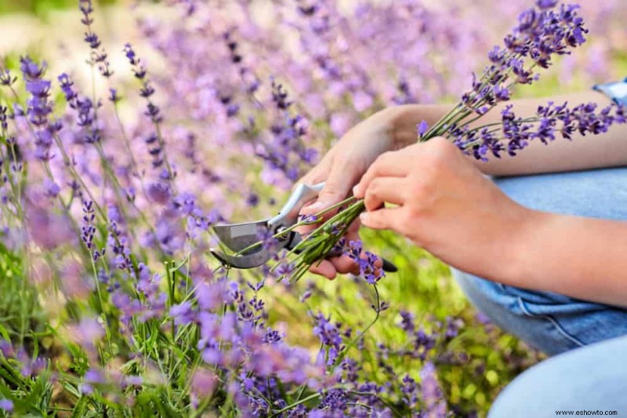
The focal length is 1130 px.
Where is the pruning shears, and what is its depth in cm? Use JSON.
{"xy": [272, 225], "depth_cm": 97.4}
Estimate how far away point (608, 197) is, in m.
1.079
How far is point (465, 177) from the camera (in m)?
0.869
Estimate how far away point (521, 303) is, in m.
1.047
